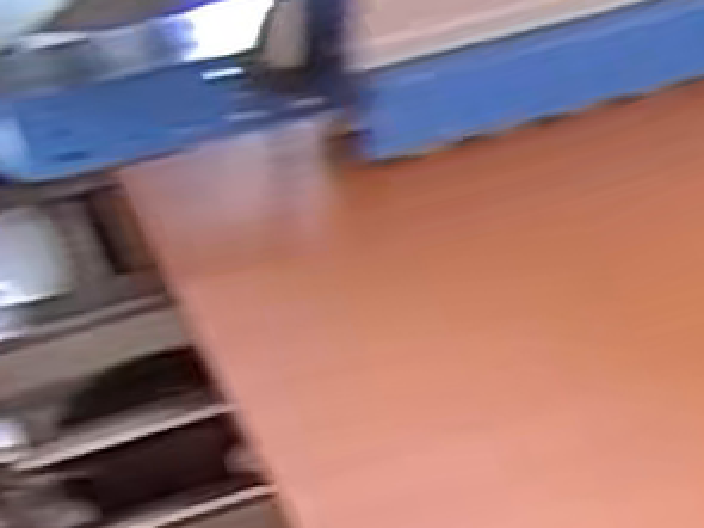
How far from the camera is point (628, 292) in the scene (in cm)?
91.8

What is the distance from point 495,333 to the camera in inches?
35.44

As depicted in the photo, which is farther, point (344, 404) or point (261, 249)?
point (261, 249)

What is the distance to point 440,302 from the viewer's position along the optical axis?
0.919 m

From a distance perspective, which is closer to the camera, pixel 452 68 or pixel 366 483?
pixel 366 483

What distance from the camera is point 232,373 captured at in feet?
2.869

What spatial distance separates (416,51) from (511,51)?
65mm

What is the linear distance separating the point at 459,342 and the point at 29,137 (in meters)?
0.292

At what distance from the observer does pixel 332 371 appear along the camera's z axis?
872 mm

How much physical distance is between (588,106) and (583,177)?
61 mm

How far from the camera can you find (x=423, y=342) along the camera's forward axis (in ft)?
2.917

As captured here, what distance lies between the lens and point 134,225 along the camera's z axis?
3.222 feet

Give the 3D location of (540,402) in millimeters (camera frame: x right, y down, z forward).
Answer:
(93, 69, 857)

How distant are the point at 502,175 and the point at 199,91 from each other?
0.608ft

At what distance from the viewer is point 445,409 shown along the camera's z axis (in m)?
0.855

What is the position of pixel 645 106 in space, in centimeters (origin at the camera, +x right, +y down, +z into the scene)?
(17.8, -9.6, 104.9)

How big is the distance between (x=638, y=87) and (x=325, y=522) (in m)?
0.379

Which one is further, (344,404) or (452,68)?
(452,68)

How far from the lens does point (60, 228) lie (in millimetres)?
999

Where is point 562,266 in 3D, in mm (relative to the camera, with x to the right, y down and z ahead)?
(114, 1, 935)

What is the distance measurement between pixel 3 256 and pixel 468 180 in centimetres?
27.5
